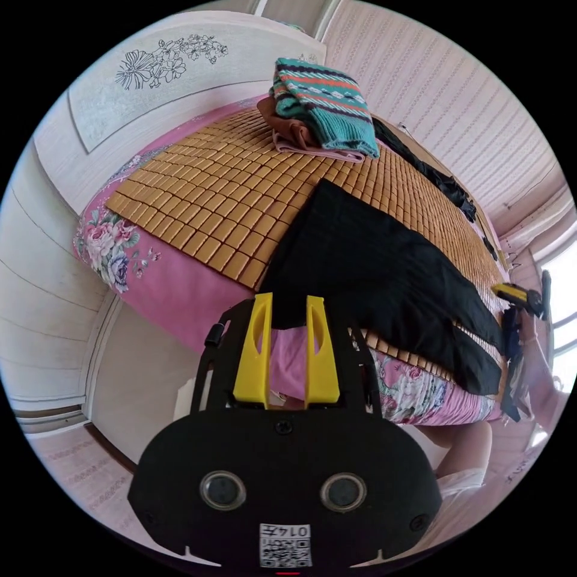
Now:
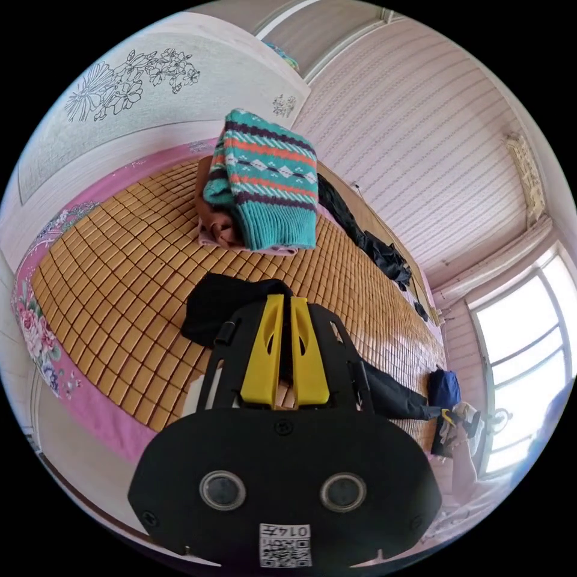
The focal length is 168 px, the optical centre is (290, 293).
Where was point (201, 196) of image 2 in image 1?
[274, 113]
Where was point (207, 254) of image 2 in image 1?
[287, 157]
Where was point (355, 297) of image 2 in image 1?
[427, 207]
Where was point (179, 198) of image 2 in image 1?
[248, 129]
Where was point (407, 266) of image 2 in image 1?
[470, 200]
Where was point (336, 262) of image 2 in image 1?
[401, 176]
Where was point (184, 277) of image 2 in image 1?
[271, 168]
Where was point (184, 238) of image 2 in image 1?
[264, 149]
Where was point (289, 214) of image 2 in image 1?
[351, 120]
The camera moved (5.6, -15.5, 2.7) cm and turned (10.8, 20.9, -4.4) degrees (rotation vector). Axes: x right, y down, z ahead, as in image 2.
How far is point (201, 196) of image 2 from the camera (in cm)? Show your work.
Match in image 1: (274, 113)
Lens distortion: too large to triangulate
Depth by eye: about 24.3 cm
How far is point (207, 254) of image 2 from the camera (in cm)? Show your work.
Match in image 1: (287, 157)
Lens distortion: too large to triangulate
Depth by eye: about 28.0 cm
